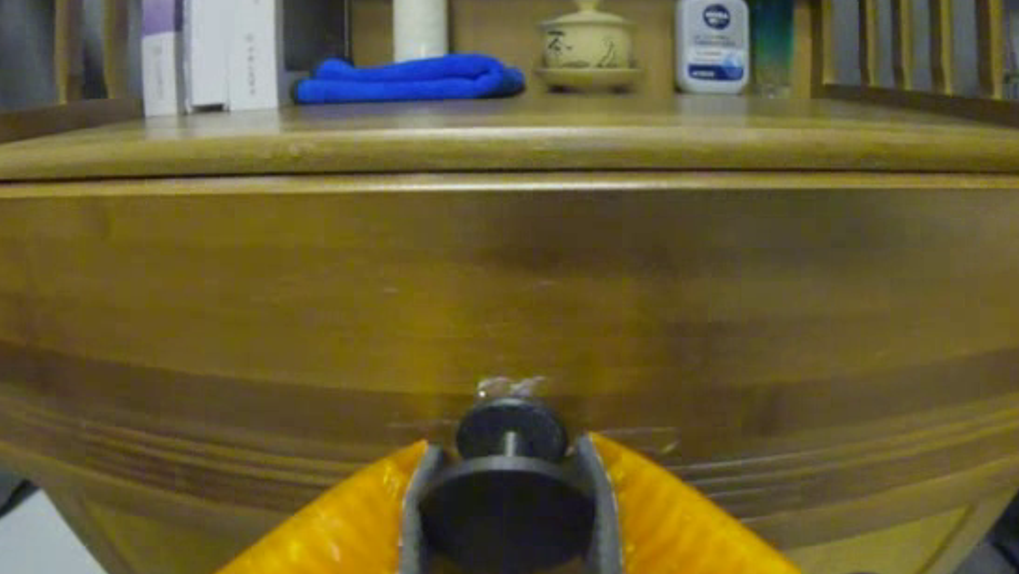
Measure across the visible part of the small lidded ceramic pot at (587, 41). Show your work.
Actual size ≈ 6.9 cm
Edge pixels: (541, 44), (634, 44)
Size in pixels = 634 - 541 = 93 px
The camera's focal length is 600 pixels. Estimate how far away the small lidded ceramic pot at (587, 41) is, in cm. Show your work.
Depth = focal length × actual size / size in pixels = 600 × 6.9 / 93 = 44.5 cm
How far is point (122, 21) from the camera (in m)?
0.320
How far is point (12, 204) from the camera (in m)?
0.132
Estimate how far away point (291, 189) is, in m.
0.130
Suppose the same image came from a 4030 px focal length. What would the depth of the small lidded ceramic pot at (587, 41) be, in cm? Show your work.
Depth = focal length × actual size / size in pixels = 4030 × 6.9 / 93 = 299.0 cm
